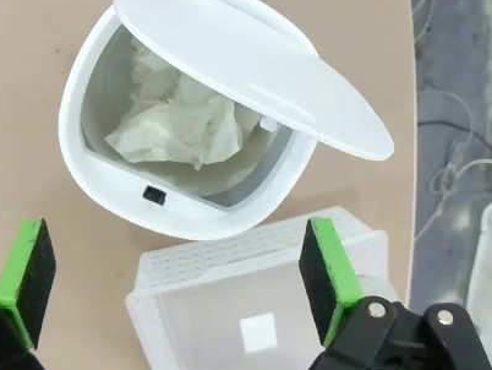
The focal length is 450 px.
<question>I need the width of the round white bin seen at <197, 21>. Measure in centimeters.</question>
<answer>13.4</answer>
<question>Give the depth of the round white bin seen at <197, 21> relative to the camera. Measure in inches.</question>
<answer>5.4</answer>
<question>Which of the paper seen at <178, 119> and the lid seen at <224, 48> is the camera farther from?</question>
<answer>paper</answer>
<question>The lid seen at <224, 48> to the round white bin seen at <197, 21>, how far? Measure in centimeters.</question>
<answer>1.5</answer>
